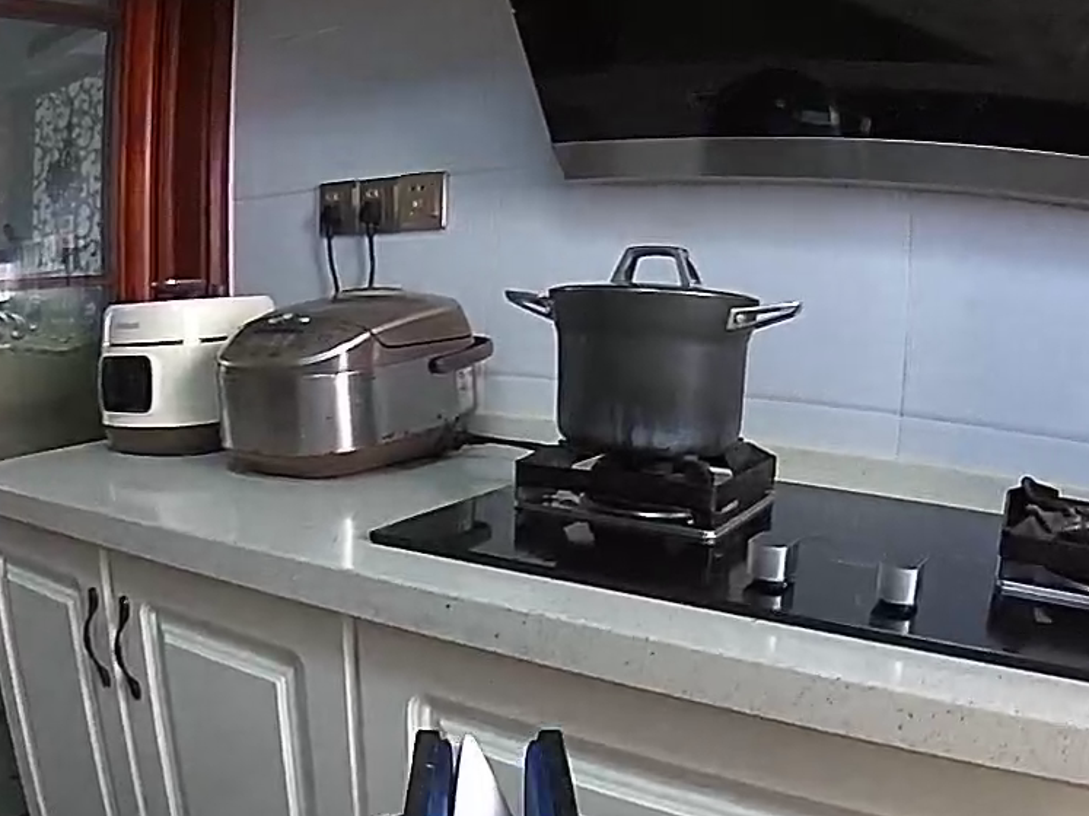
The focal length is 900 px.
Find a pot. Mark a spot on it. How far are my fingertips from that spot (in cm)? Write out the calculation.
Where the fingertips would meet: at (483, 789), depth ≈ 12.9 cm
Pot: at (653, 356), depth ≈ 79.3 cm
Forward = object depth − fingertip depth = 79.3 − 12.9 = 66.4 cm
Right of the fingertips ≈ 16.0 cm
Down from the fingertips ≈ -20.4 cm
Straight-line distance = √(forward² + right² + down²) = √(66.4² + 16.0² + (-20.4)²) = 71.3 cm
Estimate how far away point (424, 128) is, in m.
1.278
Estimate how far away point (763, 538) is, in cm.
66.1
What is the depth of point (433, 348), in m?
1.103
